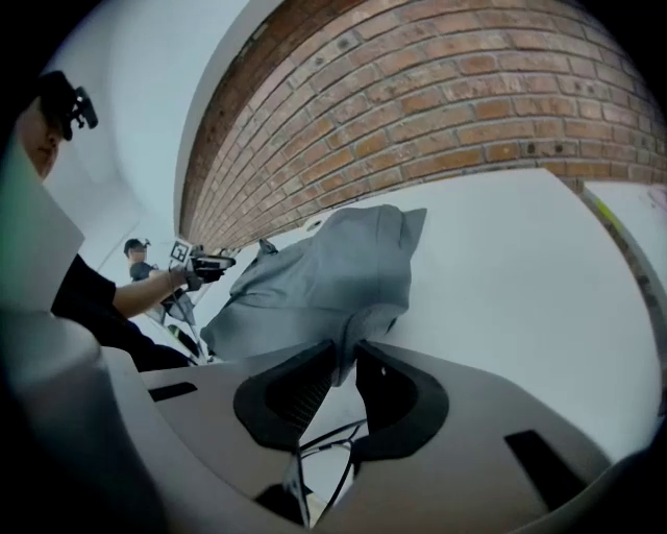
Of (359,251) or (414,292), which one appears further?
(359,251)

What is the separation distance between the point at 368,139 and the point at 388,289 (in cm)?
45.5

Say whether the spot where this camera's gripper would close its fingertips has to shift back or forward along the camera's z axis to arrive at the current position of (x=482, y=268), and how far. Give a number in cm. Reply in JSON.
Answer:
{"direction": "forward", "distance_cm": 5.3}

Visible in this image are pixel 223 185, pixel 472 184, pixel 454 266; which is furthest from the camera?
pixel 223 185

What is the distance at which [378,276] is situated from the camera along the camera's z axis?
0.208 metres

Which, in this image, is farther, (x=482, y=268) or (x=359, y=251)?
(x=359, y=251)

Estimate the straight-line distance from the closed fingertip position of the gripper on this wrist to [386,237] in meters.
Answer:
0.174

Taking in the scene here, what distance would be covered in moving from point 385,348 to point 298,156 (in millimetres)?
645

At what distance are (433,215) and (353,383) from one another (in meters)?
0.305

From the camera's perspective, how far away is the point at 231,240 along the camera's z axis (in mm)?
1220

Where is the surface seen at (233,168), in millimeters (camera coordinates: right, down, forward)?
(-543, -495, 623)

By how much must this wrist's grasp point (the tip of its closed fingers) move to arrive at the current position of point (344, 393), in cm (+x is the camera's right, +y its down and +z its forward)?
(1.0, 8.7, 4.0)

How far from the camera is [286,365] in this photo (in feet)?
0.235

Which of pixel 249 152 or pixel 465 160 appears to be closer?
pixel 465 160

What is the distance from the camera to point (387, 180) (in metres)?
0.473

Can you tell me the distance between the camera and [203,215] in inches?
42.87

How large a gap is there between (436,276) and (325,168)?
0.520 meters

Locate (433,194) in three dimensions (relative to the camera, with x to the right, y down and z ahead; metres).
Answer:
(0.213, -0.170, 0.320)

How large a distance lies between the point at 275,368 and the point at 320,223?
0.517 meters

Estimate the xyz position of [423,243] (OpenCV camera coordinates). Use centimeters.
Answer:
(13.1, -3.8, 23.6)

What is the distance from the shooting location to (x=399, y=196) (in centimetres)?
39.2

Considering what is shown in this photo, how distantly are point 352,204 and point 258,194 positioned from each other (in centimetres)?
52.8

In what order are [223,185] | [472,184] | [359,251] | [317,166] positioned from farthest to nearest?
[223,185], [317,166], [472,184], [359,251]

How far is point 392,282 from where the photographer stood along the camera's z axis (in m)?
0.200

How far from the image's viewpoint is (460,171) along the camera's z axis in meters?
0.357

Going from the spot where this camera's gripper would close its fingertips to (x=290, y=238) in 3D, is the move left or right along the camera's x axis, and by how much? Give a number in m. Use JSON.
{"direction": "left", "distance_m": 0.212}

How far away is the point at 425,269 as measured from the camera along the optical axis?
206 millimetres
